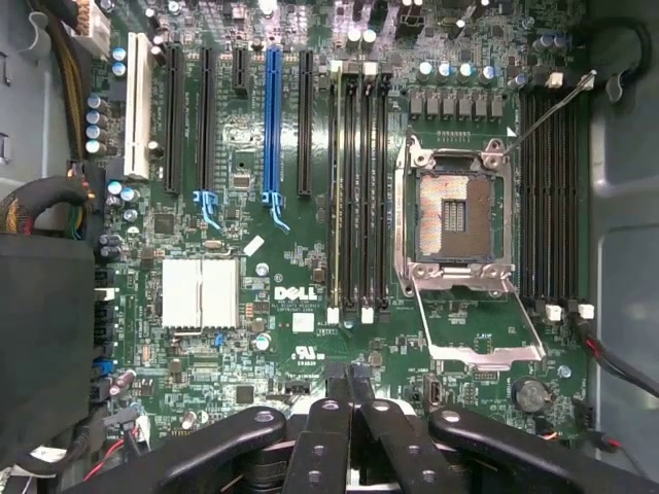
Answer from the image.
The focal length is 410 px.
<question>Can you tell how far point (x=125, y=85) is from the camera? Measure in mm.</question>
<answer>247 mm.</answer>
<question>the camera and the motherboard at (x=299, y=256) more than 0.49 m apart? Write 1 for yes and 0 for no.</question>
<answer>0</answer>
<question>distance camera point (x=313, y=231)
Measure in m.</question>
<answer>0.26 m or so.</answer>
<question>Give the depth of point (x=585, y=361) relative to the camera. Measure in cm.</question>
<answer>It's roughly 26 cm from the lens.</answer>
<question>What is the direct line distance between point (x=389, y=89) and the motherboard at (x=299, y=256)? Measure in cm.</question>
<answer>Roughly 12 cm in a straight line.</answer>
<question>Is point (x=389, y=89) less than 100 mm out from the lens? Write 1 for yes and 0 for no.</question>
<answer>0</answer>
